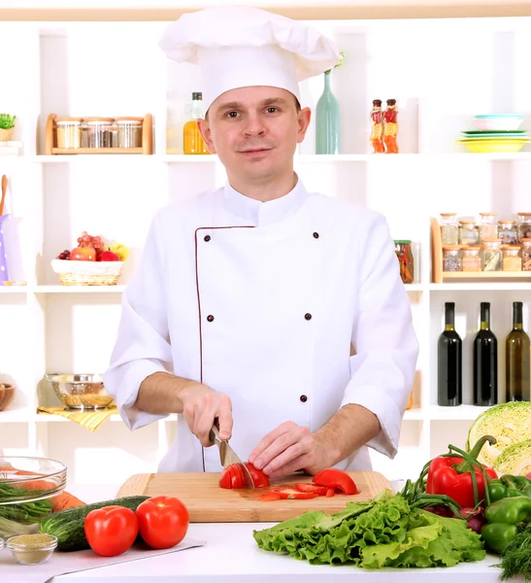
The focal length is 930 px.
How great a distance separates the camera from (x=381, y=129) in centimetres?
394

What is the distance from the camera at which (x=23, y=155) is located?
3.93m

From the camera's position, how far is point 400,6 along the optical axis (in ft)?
13.3

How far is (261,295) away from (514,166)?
2334 millimetres

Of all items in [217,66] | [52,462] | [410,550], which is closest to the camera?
[410,550]

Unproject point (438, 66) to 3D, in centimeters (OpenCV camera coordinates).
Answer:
(77, -100, 412)

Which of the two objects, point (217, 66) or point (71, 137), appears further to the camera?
point (71, 137)

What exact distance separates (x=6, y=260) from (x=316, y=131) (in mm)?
1449

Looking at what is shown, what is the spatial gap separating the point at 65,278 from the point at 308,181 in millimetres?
1132

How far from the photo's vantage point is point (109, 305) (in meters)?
4.15

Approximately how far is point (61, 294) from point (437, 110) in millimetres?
1865

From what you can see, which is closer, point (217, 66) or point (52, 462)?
point (52, 462)

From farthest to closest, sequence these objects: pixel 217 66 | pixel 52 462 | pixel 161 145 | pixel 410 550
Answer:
pixel 161 145 > pixel 217 66 > pixel 52 462 > pixel 410 550

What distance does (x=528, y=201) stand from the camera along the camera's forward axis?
4.14 m

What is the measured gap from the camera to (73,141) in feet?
13.0

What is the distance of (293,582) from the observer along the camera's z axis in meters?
1.28

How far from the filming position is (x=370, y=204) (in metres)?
4.10

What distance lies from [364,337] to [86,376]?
214cm

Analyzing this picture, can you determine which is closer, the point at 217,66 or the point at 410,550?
the point at 410,550

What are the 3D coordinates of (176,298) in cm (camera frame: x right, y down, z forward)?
(-21, 2, 219)

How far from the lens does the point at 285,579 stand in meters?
1.28

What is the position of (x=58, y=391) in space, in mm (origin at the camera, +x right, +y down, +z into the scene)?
(-867, 417, 3893)

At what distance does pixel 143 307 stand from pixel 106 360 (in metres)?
2.01
